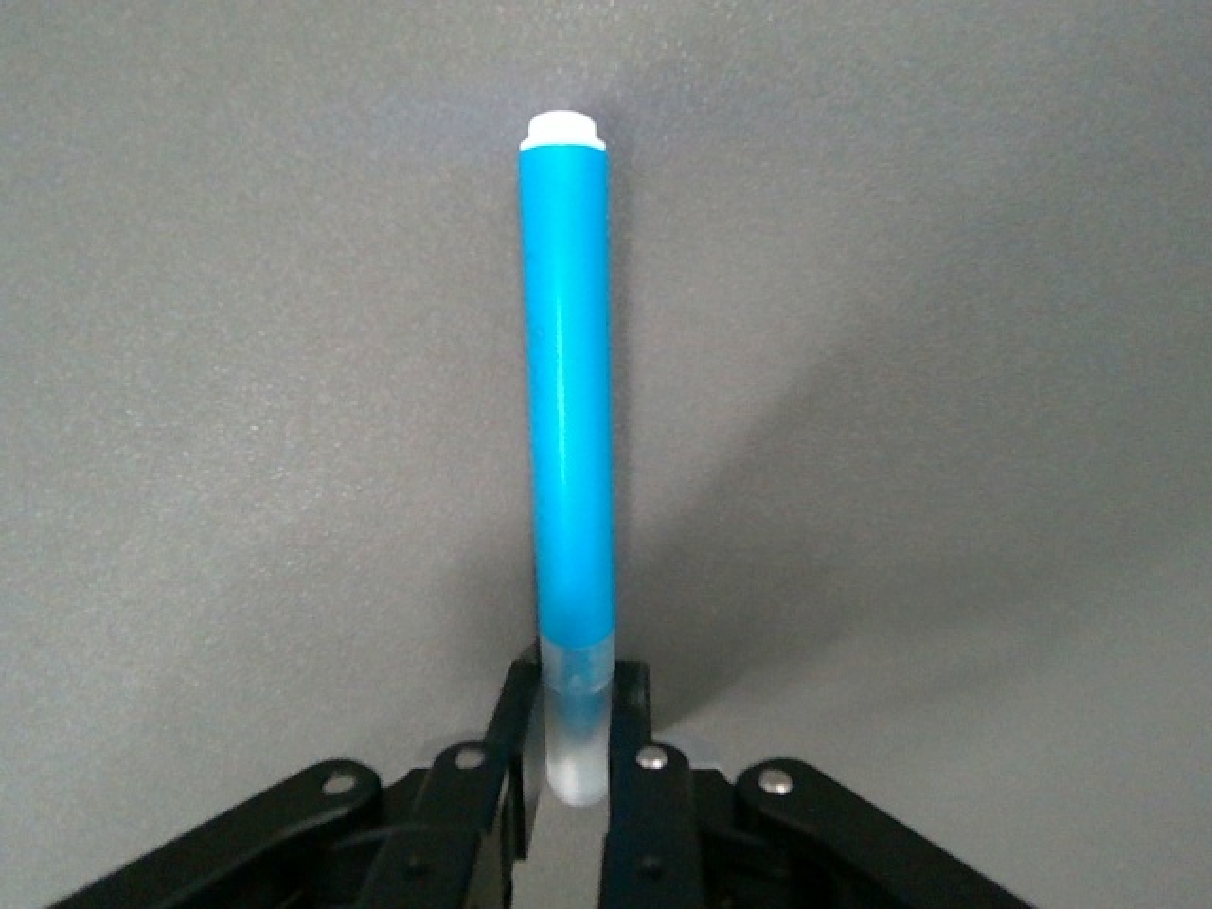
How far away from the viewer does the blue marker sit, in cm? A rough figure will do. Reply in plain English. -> 12cm, roughly.
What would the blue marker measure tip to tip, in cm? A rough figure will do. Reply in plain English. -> It measures roughly 13cm.
